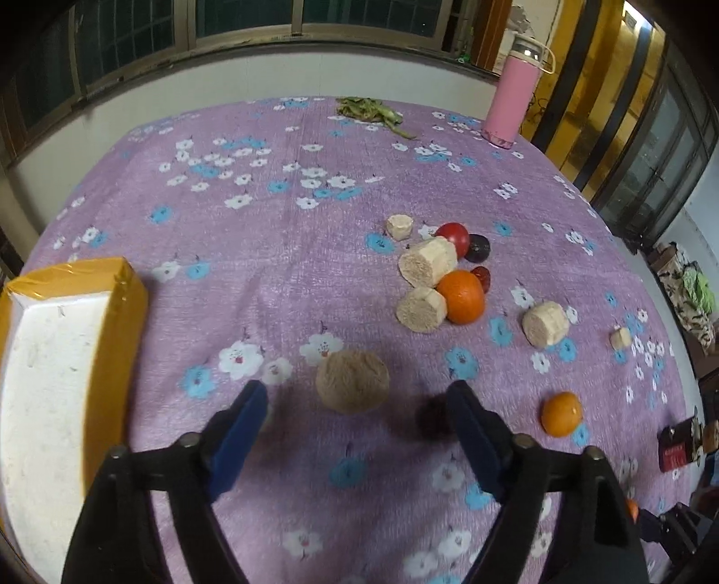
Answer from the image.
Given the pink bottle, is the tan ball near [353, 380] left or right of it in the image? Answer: left
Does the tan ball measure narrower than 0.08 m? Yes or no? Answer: yes
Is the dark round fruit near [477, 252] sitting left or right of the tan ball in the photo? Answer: right
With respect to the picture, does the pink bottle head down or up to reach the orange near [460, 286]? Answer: down
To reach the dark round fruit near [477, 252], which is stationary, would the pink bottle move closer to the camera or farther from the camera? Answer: closer
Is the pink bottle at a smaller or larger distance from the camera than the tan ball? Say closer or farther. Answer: farther
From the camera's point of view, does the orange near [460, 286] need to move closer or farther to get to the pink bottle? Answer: farther
